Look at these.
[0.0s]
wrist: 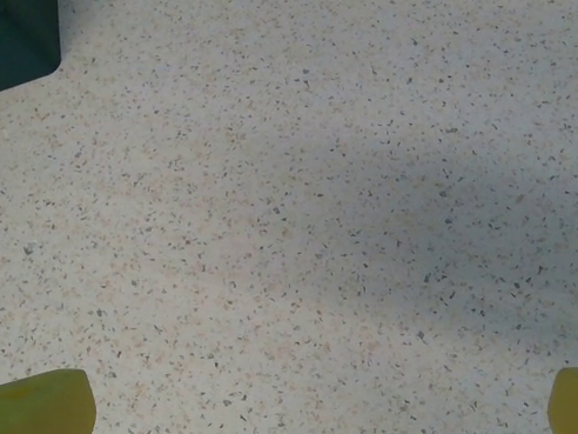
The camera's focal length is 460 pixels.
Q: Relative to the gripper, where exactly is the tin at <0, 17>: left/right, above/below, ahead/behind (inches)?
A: Approximately 8.3 inches to the left, 2.4 inches up and 10.4 inches forward.
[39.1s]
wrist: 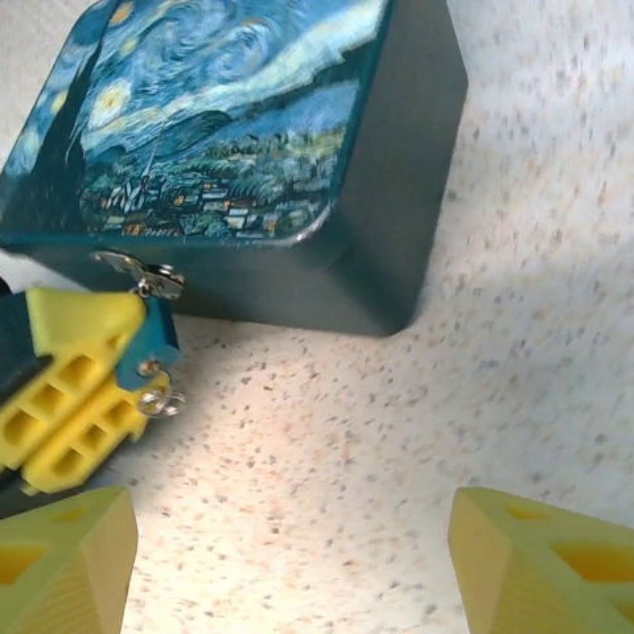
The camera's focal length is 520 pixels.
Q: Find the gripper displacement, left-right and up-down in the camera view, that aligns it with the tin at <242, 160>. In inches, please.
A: 0.6 inches to the left and 1.9 inches up.
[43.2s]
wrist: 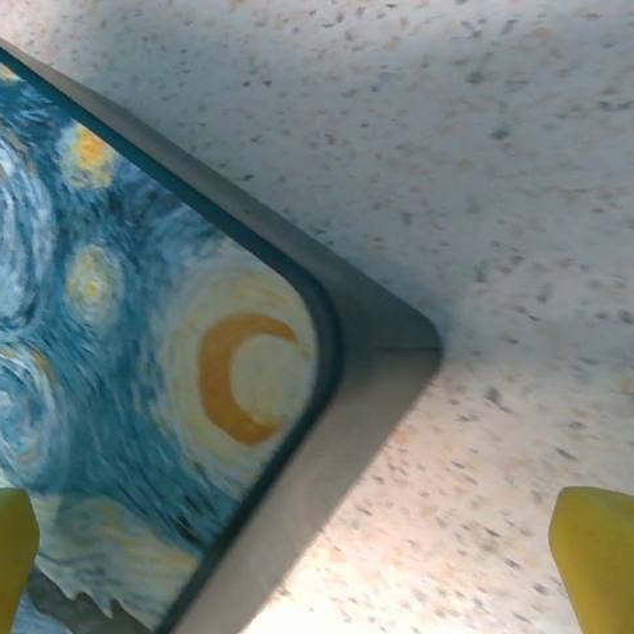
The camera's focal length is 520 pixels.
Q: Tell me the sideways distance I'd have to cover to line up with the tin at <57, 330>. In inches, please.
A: Roughly 1.8 inches to the left for the tin at <57, 330>.
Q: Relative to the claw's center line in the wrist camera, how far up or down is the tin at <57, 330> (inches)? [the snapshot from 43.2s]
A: Roughly 1.1 inches up.
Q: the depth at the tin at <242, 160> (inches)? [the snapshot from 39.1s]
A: Around 5.9 inches.
